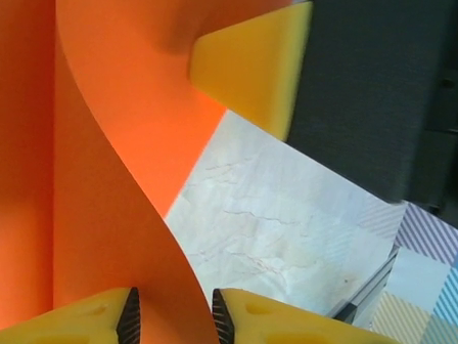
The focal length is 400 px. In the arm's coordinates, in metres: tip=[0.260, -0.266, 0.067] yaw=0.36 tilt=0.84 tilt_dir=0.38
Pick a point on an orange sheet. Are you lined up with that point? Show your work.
Orange sheet: pixel (19, 188)
Spot straight below the gripper: (175, 309)
Error right in the picture ≈ -0.009 m
Error up in the picture ≈ 0.017 m
Picture right, in the arm's axes = (cos(yaw), sin(yaw)) = (cos(0.36), sin(0.36)) = (0.936, 0.352)
Picture up, in the arm's axes = (-sin(yaw), cos(yaw)) = (-0.352, 0.936)
Move = error right * picture right + error up * picture up = -0.009 * (0.936, 0.352) + 0.017 * (-0.352, 0.936) = (-0.014, 0.013) m
Goal = tip + move = (0.260, -0.266) + (-0.014, 0.013) = (0.246, -0.253) m
Distance to move = sqrt((-0.014)^2 + 0.013^2) = 0.019 m
Lined up (within 0.02 m)? 0.019 < 0.02, so yes
